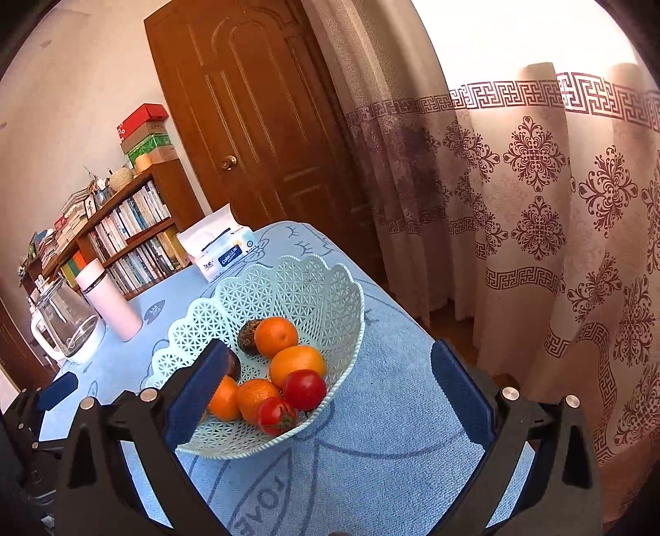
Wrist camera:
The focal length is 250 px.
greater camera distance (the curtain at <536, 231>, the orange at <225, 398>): curtain
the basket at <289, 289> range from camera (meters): 0.276
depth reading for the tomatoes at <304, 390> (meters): 0.146
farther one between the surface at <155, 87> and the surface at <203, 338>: surface at <155, 87>
